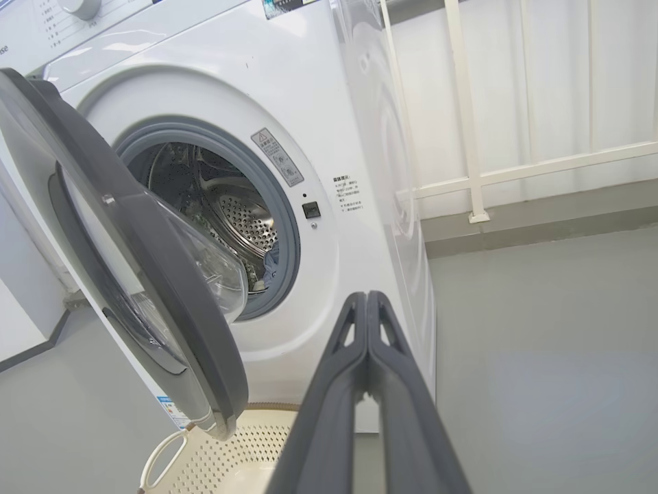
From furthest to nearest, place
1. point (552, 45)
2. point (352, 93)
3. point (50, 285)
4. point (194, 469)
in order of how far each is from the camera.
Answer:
point (50, 285)
point (552, 45)
point (194, 469)
point (352, 93)

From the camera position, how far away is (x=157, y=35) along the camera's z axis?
39.3 cm

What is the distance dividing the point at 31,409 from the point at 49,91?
1.209 m

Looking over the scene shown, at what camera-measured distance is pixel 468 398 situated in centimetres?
61.7

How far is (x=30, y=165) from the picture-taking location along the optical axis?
45.5 centimetres

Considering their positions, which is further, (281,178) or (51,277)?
(51,277)

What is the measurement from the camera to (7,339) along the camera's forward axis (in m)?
1.345

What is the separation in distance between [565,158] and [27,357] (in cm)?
209.5

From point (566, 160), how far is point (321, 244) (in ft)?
3.093

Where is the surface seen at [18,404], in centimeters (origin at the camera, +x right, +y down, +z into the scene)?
(-98.3, 50.0, 109.5)

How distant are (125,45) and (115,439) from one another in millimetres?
851

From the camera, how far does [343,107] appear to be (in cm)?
36.2

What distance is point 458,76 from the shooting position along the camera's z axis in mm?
945

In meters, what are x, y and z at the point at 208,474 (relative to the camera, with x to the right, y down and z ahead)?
(-0.211, 0.399, 0.600)

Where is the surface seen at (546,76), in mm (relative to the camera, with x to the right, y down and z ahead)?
(633, -498, 912)

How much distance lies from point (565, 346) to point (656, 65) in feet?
2.775

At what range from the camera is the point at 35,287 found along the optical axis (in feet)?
4.792

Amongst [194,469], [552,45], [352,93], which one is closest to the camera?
[352,93]

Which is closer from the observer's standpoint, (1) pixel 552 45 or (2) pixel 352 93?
(2) pixel 352 93

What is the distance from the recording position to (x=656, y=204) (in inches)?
35.06

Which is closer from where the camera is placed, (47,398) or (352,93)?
(352,93)

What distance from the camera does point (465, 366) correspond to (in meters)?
0.689

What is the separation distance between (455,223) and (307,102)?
3.004 ft
